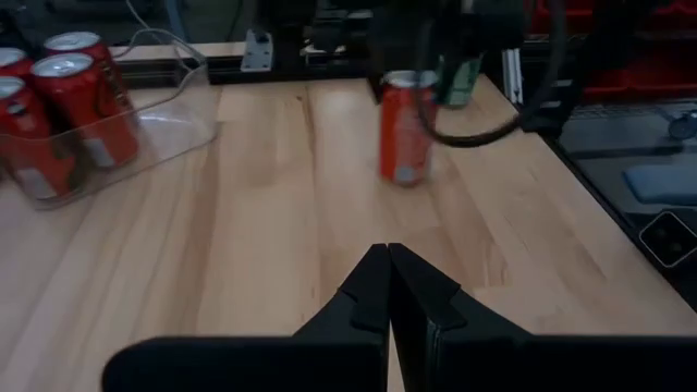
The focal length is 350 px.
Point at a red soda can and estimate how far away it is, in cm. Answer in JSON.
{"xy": [69, 77], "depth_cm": 36.5}
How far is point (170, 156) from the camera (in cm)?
46.3
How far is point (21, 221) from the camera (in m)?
0.385
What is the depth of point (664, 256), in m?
0.342
